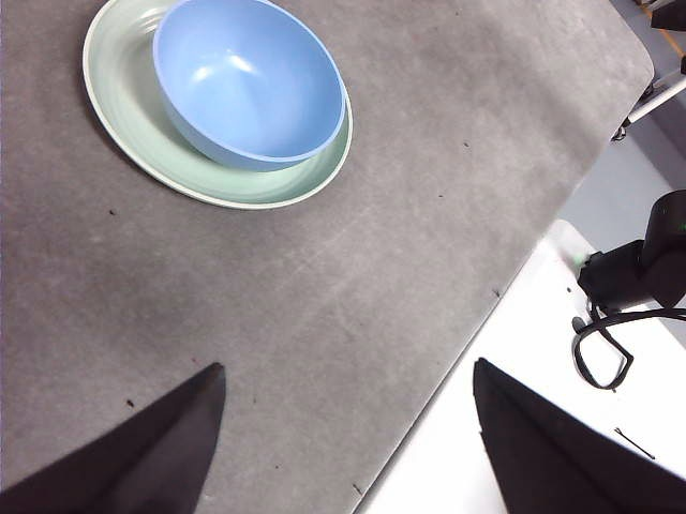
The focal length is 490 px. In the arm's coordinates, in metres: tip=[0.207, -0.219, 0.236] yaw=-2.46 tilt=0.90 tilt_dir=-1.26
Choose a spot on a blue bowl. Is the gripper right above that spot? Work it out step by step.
Blue bowl: pixel (251, 82)
Spot straight below the gripper: (209, 451)
Offset right in the picture: about -0.004 m
Offset up in the picture: about 0.282 m
Picture right, in the arm's axes = (cos(yaw), sin(yaw)) = (cos(-2.46), sin(-2.46)) = (-0.777, -0.630)
Picture up, in the arm's axes = (-sin(yaw), cos(yaw)) = (0.630, -0.777)
Move = offset right * picture right + offset up * picture up = -0.004 * (-0.777, -0.630) + 0.282 * (0.630, -0.777) = (0.181, -0.217) m
New position = tip + move = (0.207, -0.219) + (0.181, -0.217) = (0.388, -0.436) m
Distance to move = sqrt(0.181^2 + (-0.217)^2) = 0.283 m
Lined up (within 0.02 m)? 0.283 >= 0.02, so no
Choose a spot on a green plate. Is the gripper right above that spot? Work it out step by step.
Green plate: pixel (120, 77)
Spot straight below the gripper: (209, 451)
Offset right in the picture: about -0.096 m
Offset up in the picture: about 0.243 m
Picture right, in the arm's axes = (cos(yaw), sin(yaw)) = (cos(-2.46), sin(-2.46)) = (-0.777, -0.630)
Picture up, in the arm's axes = (-sin(yaw), cos(yaw)) = (0.630, -0.777)
Move = offset right * picture right + offset up * picture up = -0.096 * (-0.777, -0.630) + 0.243 * (0.630, -0.777) = (0.228, -0.128) m
New position = tip + move = (0.207, -0.219) + (0.228, -0.128) = (0.435, -0.347) m
Distance to move = sqrt(0.228^2 + (-0.128)^2) = 0.261 m
Lined up (within 0.02 m)? 0.261 >= 0.02, so no
